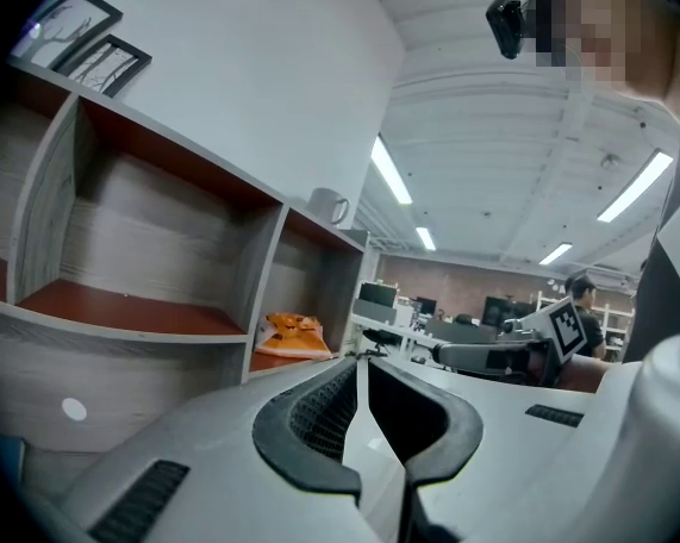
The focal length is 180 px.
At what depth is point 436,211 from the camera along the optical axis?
9.605 feet

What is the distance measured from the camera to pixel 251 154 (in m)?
0.319

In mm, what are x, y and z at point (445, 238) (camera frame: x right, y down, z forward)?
(2515, -792, 3837)

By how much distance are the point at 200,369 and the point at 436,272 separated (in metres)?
4.784

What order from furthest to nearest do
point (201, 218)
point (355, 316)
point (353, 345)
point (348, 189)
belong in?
point (353, 345) → point (355, 316) → point (348, 189) → point (201, 218)

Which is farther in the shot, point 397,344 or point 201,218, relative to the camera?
point 397,344

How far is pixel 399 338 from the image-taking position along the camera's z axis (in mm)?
2714

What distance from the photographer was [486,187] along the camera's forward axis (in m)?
1.865

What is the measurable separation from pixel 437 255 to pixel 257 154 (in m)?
4.754

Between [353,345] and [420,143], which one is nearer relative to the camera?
[420,143]

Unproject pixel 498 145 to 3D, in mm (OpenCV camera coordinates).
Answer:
(1590, -1311, 1214)

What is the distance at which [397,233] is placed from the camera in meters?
4.314

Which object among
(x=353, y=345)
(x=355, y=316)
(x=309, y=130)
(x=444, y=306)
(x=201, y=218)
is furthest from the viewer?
(x=444, y=306)

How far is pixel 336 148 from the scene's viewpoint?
0.495 metres

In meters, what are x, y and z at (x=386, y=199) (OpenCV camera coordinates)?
(0.832, -1.323, 3.084)

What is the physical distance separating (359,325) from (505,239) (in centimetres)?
350.3

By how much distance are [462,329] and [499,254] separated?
9.700ft

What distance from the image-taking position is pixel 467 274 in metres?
3.811

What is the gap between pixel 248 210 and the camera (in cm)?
32.8

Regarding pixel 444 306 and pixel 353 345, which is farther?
pixel 444 306

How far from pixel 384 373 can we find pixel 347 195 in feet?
1.886

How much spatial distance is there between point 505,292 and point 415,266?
2.387 m

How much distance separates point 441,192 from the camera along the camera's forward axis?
2.369 metres
